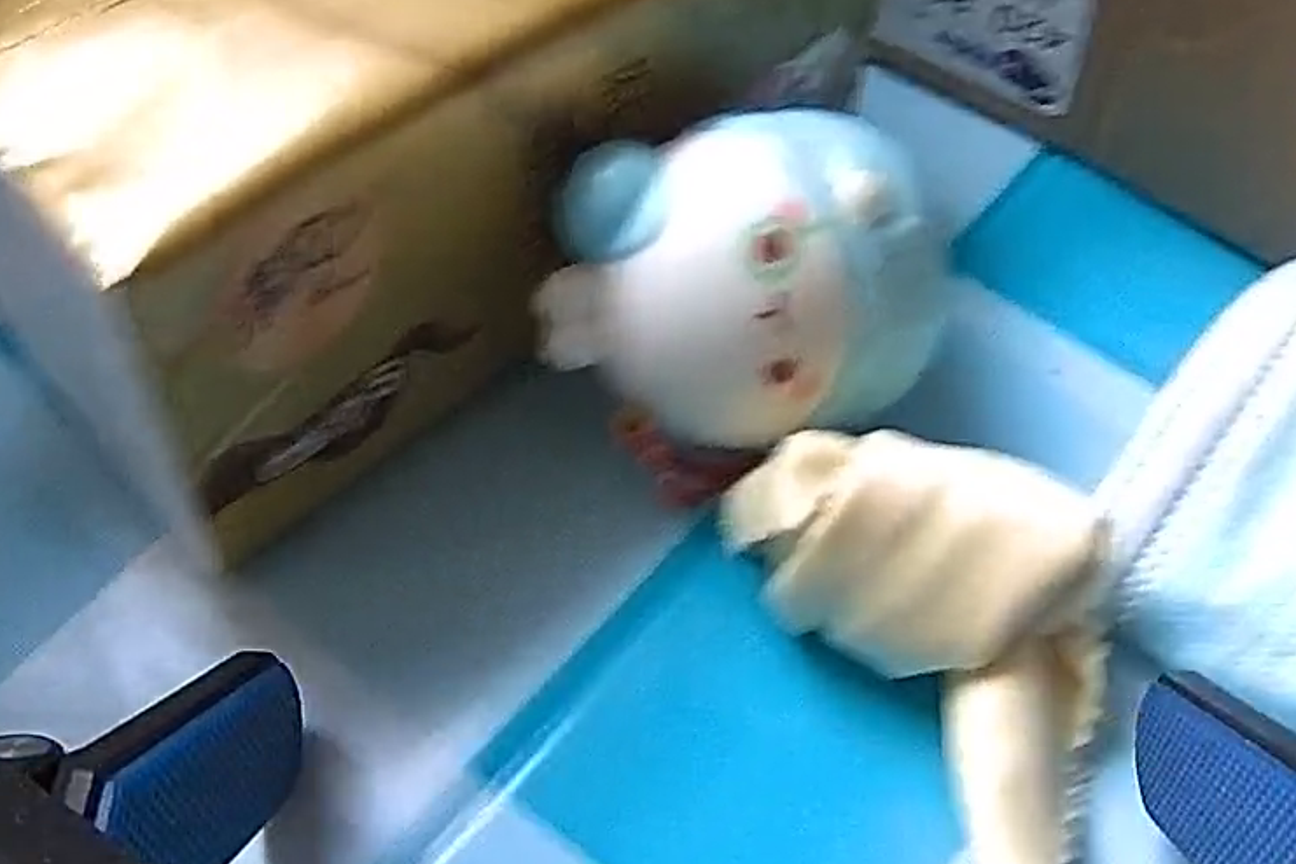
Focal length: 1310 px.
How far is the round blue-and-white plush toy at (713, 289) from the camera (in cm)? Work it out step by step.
Actual size ≈ 5.3 cm
Endpoints: (540, 335), (936, 232)
Apparent size = √((936 − 540)² + (335 − 232)²) = 409 px
Depth = focal length × actual size ÷ apparent size = 1310 × 5.3 ÷ 409 = 17.0 cm
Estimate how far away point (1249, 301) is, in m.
0.18
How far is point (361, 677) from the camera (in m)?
0.16
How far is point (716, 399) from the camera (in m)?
0.16
